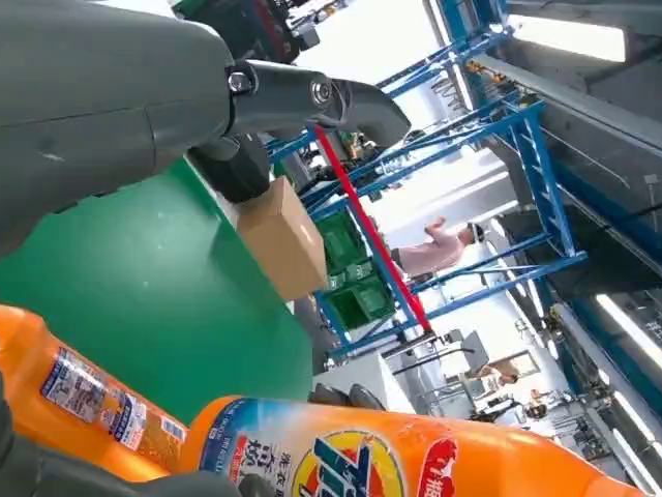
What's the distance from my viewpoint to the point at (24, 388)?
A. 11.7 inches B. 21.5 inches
A.
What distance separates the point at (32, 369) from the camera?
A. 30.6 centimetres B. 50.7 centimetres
A.
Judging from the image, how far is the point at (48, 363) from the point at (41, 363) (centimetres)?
0.5 centimetres.
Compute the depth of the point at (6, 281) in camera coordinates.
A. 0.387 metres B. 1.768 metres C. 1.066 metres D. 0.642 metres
A.
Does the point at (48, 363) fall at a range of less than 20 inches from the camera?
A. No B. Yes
B.
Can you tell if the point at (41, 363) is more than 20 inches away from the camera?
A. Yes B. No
B.
